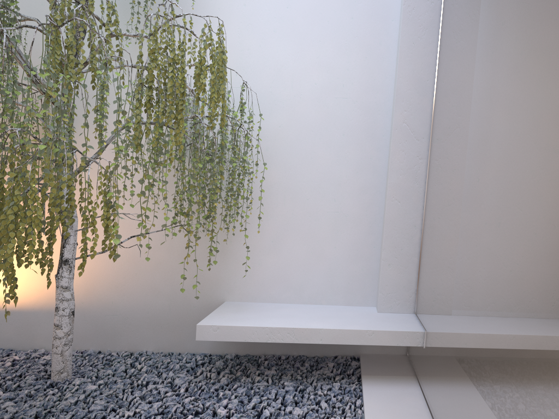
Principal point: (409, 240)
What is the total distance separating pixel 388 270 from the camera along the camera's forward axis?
3.50 m

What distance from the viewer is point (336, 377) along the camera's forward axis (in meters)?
3.24

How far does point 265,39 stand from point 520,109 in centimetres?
257

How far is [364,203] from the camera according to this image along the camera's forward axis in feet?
11.9

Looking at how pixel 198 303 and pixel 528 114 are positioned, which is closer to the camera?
pixel 528 114

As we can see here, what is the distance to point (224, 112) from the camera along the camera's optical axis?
270 cm

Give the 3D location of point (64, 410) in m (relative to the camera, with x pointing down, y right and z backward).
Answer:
(0.93, -1.86, -2.51)

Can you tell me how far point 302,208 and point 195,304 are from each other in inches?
42.8

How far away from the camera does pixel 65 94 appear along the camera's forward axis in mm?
2031

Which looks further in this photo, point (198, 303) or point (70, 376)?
point (198, 303)

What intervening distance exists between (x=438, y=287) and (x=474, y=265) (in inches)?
29.3

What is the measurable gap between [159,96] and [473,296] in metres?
2.00

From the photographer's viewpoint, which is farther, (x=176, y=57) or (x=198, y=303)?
(x=198, y=303)

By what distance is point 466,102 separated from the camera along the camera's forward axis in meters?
2.41

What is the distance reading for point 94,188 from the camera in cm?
335

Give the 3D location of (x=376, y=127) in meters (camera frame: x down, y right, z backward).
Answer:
(-0.88, -0.27, -3.58)

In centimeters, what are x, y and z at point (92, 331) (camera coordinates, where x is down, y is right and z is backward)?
(68, -235, -343)

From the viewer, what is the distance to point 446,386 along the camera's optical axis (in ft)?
7.79

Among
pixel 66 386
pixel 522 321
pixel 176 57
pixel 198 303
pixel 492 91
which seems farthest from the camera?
pixel 198 303

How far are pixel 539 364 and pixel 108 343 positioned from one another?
3415mm

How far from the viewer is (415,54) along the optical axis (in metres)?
3.39

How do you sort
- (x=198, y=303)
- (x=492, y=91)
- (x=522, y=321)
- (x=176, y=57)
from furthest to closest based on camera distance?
(x=198, y=303) → (x=176, y=57) → (x=492, y=91) → (x=522, y=321)

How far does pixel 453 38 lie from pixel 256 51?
5.01 ft
